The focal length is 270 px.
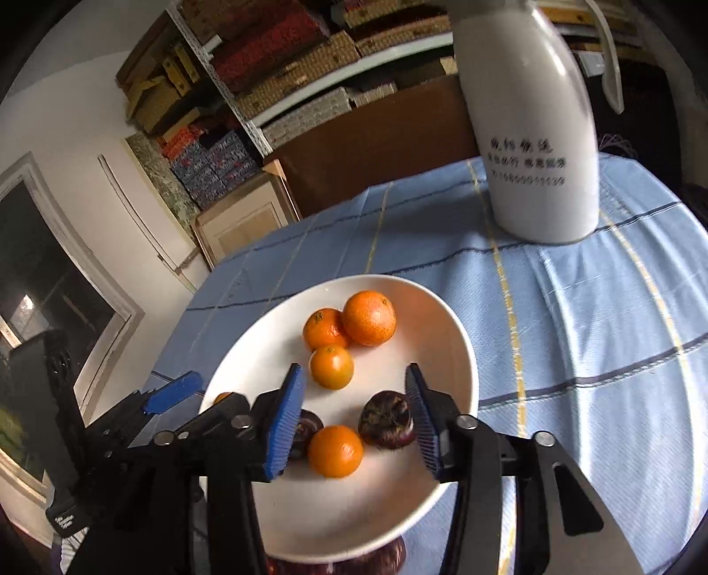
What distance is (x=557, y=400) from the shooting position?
0.447 feet

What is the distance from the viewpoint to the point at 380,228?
0.392m

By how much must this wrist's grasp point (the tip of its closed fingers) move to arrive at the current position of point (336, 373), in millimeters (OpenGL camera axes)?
(-16, -17, -67)

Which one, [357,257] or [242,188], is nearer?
[357,257]

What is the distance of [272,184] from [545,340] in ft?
3.715

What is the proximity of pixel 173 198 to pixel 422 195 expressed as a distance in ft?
4.713

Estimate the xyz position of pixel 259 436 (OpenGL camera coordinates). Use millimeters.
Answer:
(-29, -41, -72)

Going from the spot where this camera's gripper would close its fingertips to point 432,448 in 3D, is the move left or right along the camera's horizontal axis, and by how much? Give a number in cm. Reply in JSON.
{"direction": "right", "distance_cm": 2.1}

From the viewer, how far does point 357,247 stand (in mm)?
385

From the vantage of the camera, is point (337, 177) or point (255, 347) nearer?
point (255, 347)

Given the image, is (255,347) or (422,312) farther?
(255,347)

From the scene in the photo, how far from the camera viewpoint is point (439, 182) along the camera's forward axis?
407 millimetres

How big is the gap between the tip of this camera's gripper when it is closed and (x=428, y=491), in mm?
74

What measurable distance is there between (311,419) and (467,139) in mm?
1027

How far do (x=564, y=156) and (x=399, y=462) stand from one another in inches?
10.82

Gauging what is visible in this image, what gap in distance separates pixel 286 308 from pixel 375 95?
3.159ft

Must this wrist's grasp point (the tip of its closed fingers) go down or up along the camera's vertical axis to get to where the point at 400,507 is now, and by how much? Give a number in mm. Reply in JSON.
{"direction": "down", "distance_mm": 78}

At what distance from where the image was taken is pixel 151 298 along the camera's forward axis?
1.085 meters

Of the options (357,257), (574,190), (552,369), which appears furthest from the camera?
(357,257)

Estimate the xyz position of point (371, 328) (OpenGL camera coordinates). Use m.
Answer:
(0.012, -0.021, -0.211)

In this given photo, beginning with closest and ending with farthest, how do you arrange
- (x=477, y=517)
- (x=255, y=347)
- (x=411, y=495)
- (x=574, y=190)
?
(x=477, y=517) → (x=411, y=495) → (x=574, y=190) → (x=255, y=347)

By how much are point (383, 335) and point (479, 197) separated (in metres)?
0.254

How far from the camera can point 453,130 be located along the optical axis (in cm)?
80.6

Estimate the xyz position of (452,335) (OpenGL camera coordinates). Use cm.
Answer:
(6.7, -2.4, -18.0)

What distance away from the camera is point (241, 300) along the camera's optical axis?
17.27 inches

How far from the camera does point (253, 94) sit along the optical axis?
80.6cm

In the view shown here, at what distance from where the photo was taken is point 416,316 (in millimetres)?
220
